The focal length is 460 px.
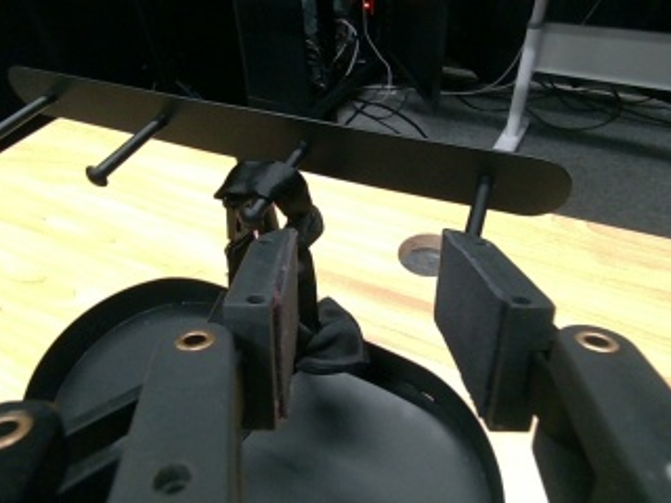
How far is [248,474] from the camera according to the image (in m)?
0.262

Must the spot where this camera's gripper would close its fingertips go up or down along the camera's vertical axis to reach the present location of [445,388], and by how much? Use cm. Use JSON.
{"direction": "down", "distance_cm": 7.1}

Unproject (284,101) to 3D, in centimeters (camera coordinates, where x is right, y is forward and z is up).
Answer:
(-18.5, 163.8, 54.0)

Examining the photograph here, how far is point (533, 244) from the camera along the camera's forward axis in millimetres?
372

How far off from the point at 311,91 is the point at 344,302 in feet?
4.695

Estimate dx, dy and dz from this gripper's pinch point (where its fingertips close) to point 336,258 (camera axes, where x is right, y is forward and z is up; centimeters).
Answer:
(-0.7, 26.8, 0.0)

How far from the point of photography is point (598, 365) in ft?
0.211

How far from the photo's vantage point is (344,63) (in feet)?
5.949

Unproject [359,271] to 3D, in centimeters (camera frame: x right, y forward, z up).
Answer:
(1.9, 36.8, -1.6)

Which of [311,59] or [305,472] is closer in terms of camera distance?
[305,472]

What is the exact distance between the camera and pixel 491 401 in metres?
0.081

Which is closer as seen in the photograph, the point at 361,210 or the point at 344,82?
the point at 361,210

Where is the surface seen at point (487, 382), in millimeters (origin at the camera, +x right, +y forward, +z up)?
(27, 81, -23)

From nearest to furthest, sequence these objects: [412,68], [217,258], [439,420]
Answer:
[439,420] → [217,258] → [412,68]

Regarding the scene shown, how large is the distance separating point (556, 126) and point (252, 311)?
1.827 meters

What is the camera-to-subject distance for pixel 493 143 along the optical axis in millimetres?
1588

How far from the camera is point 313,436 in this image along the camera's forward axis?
0.898 ft

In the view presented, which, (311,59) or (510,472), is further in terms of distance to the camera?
(311,59)

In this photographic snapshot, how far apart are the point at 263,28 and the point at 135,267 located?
4.152ft

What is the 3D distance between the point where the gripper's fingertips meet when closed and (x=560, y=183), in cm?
7.3

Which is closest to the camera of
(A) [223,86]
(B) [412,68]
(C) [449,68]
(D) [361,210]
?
(D) [361,210]

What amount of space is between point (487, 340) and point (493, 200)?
8.3cm

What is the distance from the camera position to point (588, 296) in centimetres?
33.1

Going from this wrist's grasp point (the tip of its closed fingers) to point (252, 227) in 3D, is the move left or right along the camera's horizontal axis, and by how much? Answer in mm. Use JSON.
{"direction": "left", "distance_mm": 33}

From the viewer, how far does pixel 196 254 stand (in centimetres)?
40.0

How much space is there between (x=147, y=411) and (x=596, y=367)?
2.37 inches

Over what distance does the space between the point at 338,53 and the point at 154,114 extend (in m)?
1.756
